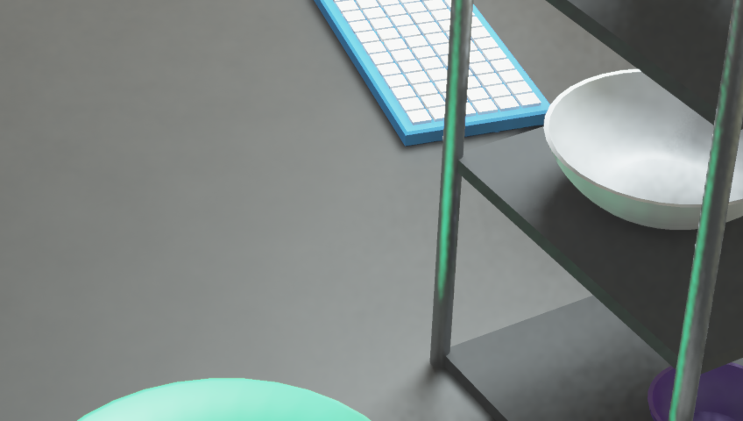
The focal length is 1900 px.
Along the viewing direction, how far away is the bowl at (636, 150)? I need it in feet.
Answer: About 3.9ft.
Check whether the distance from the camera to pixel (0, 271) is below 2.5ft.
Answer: No.
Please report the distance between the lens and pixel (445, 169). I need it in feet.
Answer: About 3.9ft.
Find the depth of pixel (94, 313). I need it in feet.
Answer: About 4.4ft.
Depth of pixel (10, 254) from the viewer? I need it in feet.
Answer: About 4.5ft.
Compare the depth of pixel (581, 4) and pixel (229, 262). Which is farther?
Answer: Pixel (229, 262).
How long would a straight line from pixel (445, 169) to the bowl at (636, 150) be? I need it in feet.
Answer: About 0.4ft.
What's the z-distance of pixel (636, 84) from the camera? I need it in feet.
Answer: About 4.0ft.
